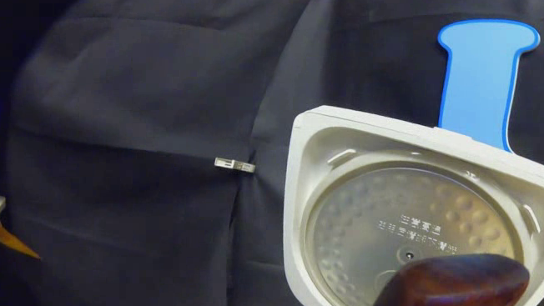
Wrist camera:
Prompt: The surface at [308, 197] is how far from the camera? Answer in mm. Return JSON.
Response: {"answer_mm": 201}

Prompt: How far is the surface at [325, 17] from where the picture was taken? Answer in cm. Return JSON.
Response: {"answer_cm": 57.8}

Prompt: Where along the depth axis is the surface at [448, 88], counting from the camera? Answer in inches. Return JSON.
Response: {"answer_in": 12.0}

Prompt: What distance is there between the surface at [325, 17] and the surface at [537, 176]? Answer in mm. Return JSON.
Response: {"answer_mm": 625}

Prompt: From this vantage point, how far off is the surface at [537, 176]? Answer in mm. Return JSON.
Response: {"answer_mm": 90}

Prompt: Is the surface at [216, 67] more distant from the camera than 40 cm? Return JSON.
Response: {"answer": true}

